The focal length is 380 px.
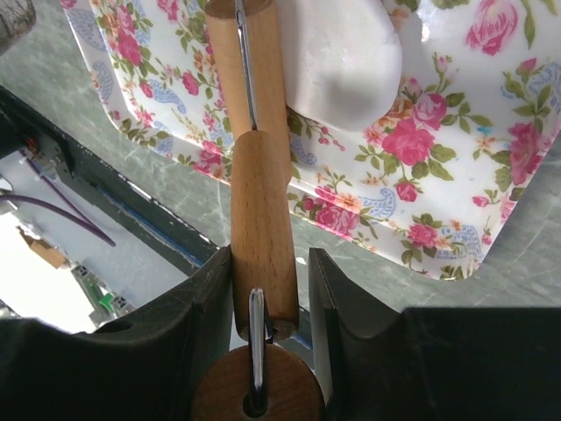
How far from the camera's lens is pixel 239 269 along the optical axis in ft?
0.434

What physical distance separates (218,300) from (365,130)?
12.6 cm

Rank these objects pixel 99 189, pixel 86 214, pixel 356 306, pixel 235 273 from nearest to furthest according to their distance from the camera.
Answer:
pixel 356 306 < pixel 235 273 < pixel 99 189 < pixel 86 214

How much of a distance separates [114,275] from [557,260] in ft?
2.463

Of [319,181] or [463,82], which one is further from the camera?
[319,181]

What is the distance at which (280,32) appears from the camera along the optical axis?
18.2cm

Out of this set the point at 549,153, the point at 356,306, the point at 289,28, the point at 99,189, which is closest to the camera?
the point at 356,306

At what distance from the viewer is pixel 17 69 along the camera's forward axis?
0.408 metres

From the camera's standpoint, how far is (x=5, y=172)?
0.695 meters

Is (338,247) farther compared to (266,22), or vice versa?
(338,247)

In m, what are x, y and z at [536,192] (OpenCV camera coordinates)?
(0.117, -0.008, 0.169)

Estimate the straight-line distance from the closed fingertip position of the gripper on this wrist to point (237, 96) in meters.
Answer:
0.087

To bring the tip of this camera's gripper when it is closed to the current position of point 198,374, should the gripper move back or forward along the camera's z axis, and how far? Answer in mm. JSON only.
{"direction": "back", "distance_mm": 61}

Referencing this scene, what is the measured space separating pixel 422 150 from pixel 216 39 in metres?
0.112

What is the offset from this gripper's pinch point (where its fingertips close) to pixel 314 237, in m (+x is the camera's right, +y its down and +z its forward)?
(0.027, 0.002, 0.139)

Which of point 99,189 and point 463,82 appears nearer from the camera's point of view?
point 463,82

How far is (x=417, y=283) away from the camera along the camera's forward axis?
255mm

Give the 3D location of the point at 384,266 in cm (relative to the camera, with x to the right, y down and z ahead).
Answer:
(7.3, 3.9, 26.4)

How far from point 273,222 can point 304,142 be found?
0.331ft

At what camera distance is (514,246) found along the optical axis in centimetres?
19.3

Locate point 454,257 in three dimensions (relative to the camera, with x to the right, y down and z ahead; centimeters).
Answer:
(10.0, 2.7, 21.5)

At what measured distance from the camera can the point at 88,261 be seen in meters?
0.814

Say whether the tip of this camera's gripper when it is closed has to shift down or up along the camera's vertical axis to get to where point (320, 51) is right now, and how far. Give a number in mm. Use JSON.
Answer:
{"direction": "up", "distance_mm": 88}

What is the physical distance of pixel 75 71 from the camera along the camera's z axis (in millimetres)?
339

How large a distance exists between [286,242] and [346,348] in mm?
74

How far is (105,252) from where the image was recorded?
675 millimetres
